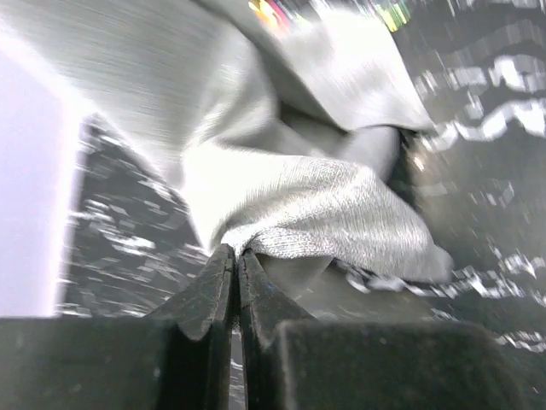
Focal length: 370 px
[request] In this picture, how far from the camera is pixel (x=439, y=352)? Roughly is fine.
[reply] 3 cm
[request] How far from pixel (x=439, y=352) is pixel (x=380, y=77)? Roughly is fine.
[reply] 36 cm
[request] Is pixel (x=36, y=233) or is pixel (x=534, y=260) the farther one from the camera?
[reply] pixel (x=36, y=233)
